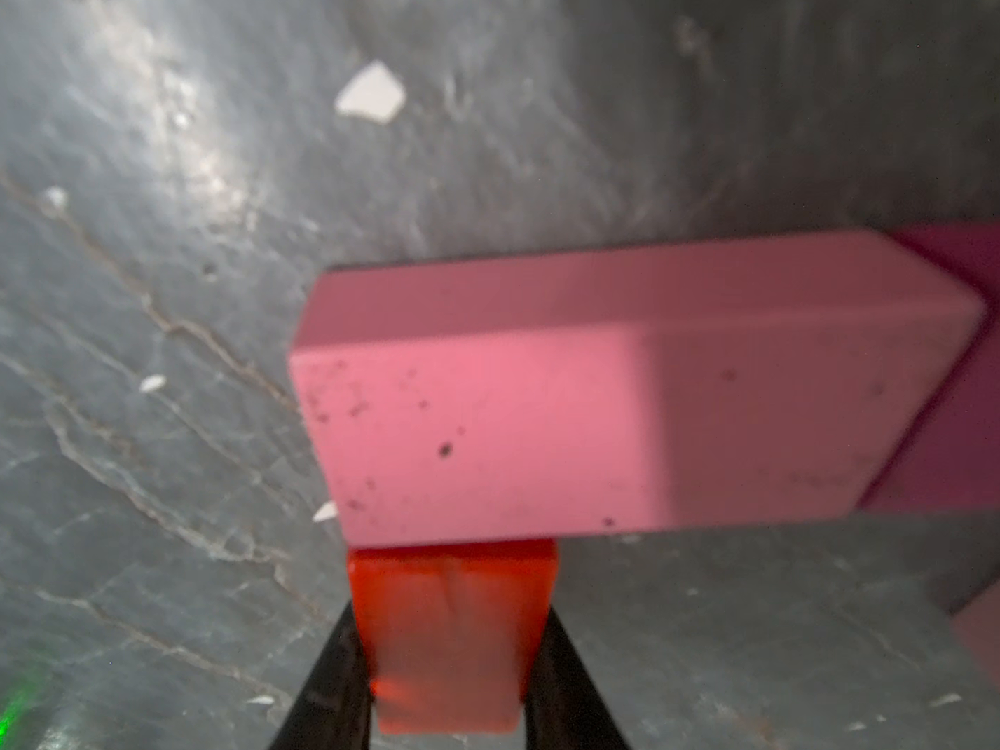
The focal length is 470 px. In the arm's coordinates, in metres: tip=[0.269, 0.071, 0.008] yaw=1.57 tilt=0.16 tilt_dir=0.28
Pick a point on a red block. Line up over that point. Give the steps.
Red block: at (446, 666)
Spot straight below the gripper: (456, 620)
Error right in the image ≈ -0.003 m
Error up in the image ≈ 0.009 m, after correcting for the viewing angle (in raw pixels, the point is below the landing spot)
Image right, in the arm's axes = (cos(yaw), sin(yaw)) = (cos(1.57), sin(1.57)) = (0.001, 1.000)
Image up, in the arm's axes = (-sin(yaw), cos(yaw)) = (-1.000, 0.001)
Move = error right · image right + error up · image up = -0.003 · (0.001, 1.000) + 0.009 · (-1.000, 0.001) = (-0.009, -0.003) m
Target = tip + move = (0.269, 0.071) + (-0.009, -0.003) = (0.260, 0.068) m
Length of the move = √((-0.009)² + (-0.003)²) = 0.009 m
Lined up already (within 0.02 m)? 0.009 < 0.02, so yes
